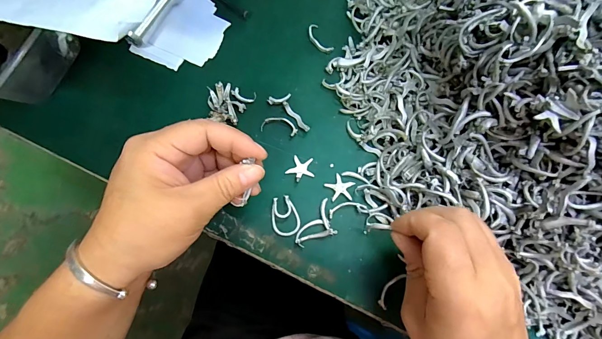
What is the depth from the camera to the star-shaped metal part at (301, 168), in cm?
27.6
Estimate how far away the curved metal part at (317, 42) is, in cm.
30.3
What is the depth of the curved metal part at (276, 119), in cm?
28.4
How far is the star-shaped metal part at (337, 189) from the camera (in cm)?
27.2
